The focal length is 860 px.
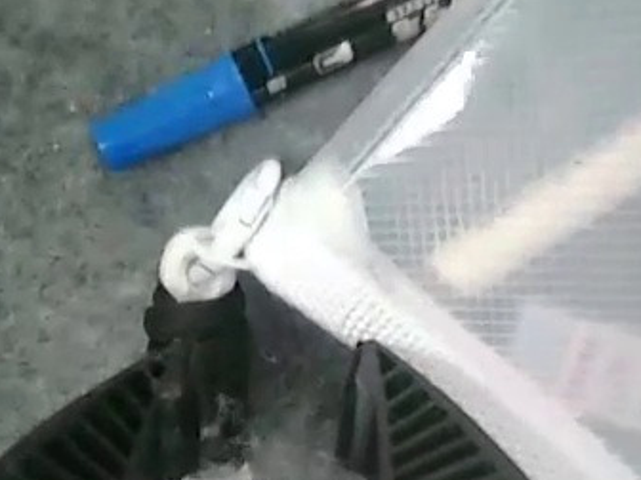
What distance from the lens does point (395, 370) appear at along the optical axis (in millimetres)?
118

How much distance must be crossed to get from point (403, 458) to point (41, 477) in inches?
1.67

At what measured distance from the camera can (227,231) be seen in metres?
0.130

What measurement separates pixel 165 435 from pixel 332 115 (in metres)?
0.058

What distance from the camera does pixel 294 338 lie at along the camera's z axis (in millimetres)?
148

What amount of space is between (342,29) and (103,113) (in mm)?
40

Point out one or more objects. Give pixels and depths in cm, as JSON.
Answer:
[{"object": "blue-capped marker", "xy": [212, 105], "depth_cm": 13.3}]

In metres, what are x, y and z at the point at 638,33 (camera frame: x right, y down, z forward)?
(0.050, -0.033, 0.139)

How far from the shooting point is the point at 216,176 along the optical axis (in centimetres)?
14.0

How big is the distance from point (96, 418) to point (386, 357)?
1.63 inches

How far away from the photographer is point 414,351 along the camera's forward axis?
5.34 inches

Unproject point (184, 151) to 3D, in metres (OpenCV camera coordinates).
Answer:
(-0.022, -0.015, 0.139)

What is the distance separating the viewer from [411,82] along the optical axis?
0.135 meters

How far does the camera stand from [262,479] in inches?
6.01

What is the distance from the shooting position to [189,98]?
13.1 centimetres
